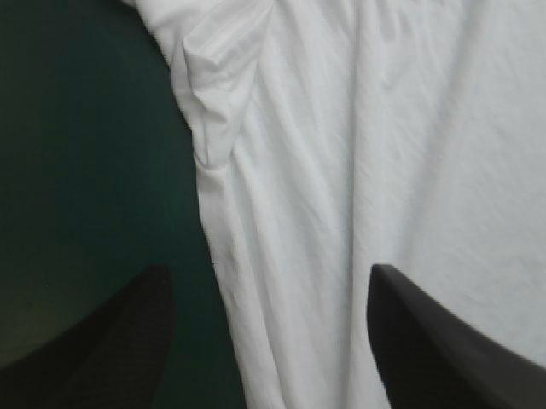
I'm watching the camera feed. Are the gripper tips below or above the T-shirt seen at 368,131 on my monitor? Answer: In the image, the gripper tips are below the T-shirt seen at 368,131.
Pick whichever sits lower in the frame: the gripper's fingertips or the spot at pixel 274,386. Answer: The spot at pixel 274,386 is lower in the frame.
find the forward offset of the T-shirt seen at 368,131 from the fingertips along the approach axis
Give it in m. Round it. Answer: 0.14 m or so.
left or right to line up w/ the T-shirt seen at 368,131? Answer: Should be right.
